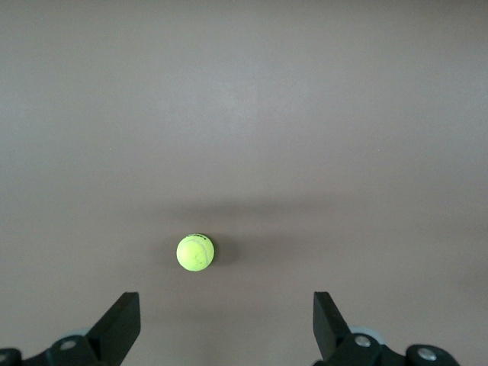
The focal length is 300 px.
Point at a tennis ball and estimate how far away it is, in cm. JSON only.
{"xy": [195, 252], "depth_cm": 49.8}
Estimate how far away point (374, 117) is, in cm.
53.1
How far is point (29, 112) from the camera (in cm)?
52.0
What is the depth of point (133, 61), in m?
0.509
